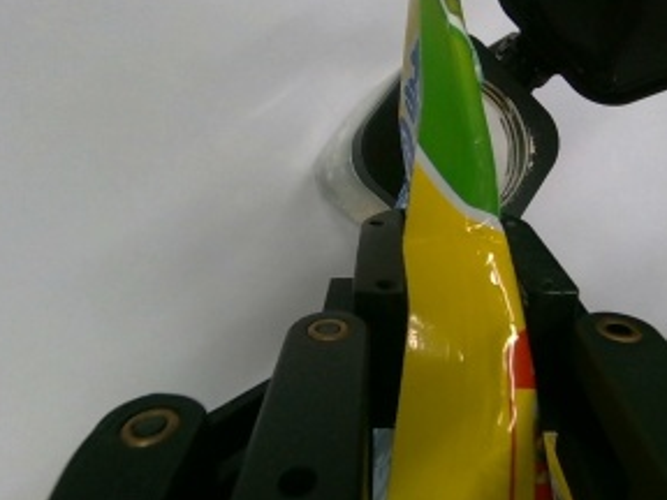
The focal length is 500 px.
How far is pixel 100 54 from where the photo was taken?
0.237 metres

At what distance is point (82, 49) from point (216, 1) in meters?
0.064

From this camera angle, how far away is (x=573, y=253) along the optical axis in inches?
11.97

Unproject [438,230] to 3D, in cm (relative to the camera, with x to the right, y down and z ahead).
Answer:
(1.9, -0.3, 8.7)

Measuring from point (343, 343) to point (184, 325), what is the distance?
0.190m

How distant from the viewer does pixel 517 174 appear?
20.1cm

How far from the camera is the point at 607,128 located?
1.004 ft

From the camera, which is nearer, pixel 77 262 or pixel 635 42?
pixel 635 42

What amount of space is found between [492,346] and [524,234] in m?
0.035

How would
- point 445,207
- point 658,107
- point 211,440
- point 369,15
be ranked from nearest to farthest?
1. point 211,440
2. point 445,207
3. point 369,15
4. point 658,107

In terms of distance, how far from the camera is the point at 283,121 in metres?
0.257

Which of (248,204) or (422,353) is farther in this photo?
(248,204)

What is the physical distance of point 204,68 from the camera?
24.7 cm

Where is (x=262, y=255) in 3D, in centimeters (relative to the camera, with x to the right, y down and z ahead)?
(-3.4, 0.3, 25.6)

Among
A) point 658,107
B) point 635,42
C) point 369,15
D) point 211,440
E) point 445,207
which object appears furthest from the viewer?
point 658,107

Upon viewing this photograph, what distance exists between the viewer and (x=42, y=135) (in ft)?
0.761

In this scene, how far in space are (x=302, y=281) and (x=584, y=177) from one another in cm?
19.0

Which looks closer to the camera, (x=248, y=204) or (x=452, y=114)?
(x=452, y=114)

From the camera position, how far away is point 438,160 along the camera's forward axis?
9.1cm

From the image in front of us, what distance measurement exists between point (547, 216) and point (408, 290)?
0.810 ft

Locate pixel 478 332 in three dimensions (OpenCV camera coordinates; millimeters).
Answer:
(23, 13, 77)

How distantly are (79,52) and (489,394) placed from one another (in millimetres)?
237

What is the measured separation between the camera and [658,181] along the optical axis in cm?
31.8
